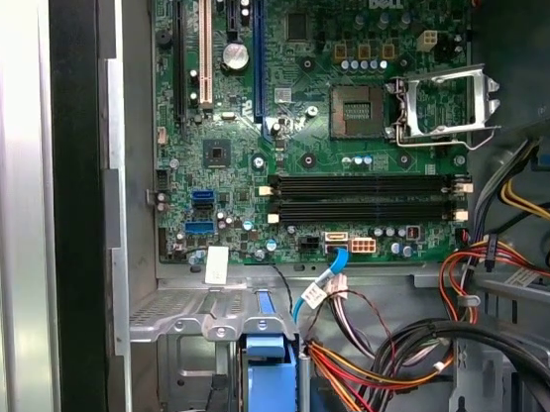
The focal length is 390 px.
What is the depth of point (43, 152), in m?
0.33
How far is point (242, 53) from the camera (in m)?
0.30
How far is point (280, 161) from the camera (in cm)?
30.9
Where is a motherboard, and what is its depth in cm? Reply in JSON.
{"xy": [286, 166], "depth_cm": 31.1}
